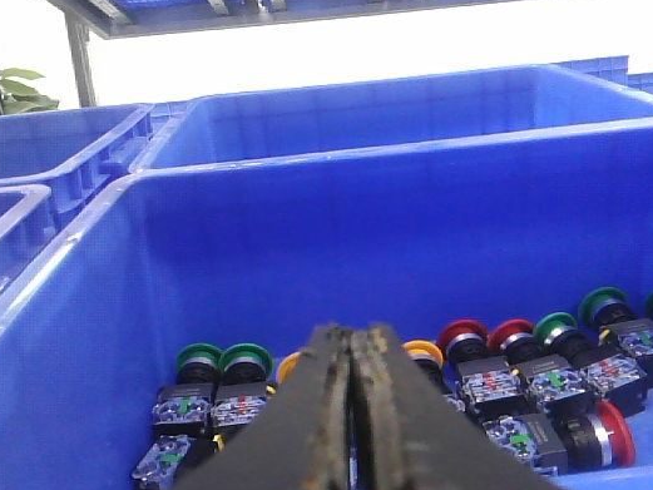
* **larger camera distance the point at <570, 219> or the point at <464, 410>:** the point at <570, 219>
* **depth reading for the point at <315, 449>:** 0.069 metres
* **depth at the point at <420, 268>:** 0.456 metres
